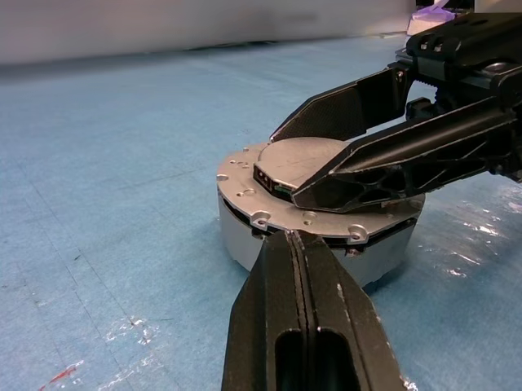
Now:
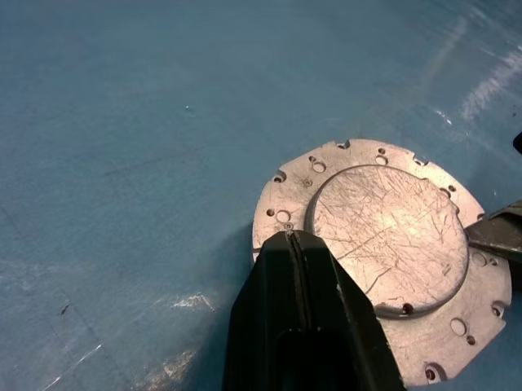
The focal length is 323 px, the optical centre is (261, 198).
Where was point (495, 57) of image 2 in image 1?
hidden
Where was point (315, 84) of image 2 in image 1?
hidden
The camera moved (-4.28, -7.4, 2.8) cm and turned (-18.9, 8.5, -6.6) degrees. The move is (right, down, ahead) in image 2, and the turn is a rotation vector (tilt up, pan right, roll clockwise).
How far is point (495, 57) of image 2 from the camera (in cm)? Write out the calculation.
Same point in image 1: hidden, so can't triangulate
Estimated depth: about 36.8 cm
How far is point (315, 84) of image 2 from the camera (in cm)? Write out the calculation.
Same point in image 1: hidden, so can't triangulate
Estimated depth: about 24.9 cm
